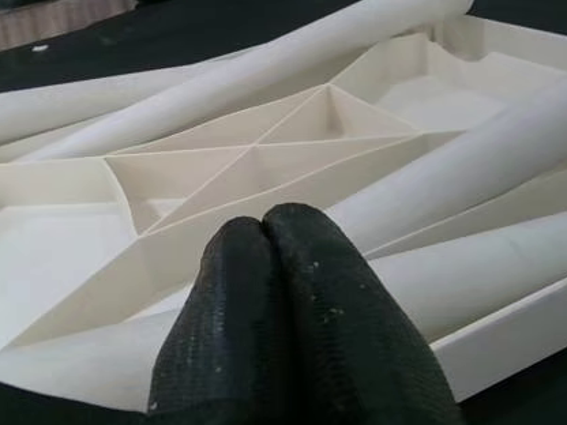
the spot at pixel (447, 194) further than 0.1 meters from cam Yes
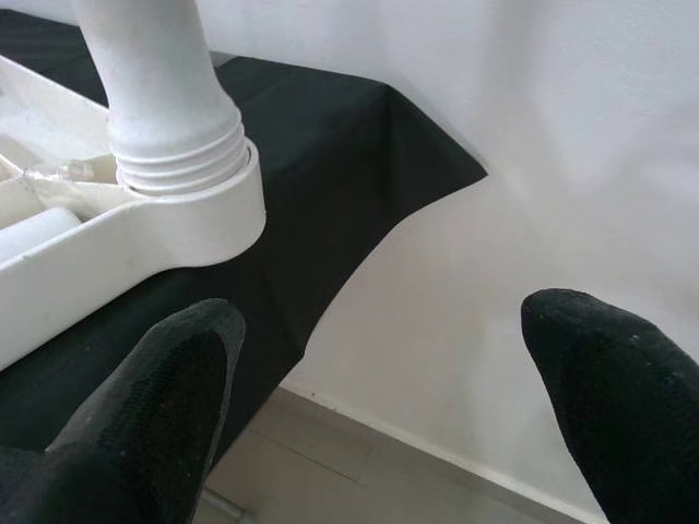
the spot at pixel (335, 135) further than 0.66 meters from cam No
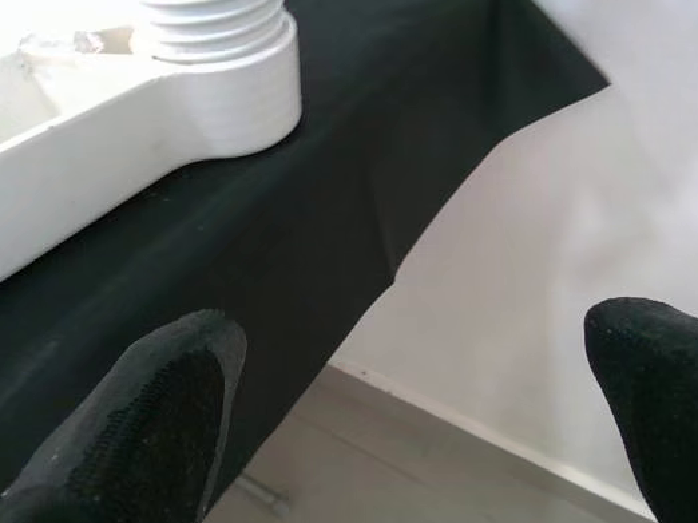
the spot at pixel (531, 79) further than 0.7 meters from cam No
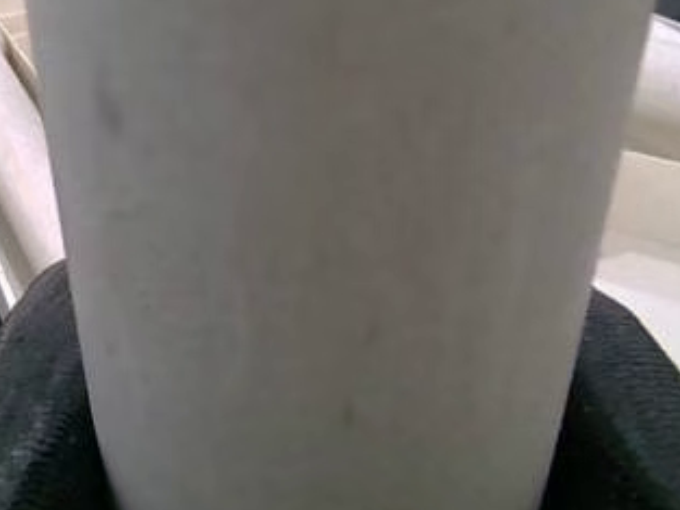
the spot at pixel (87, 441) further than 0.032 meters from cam Yes
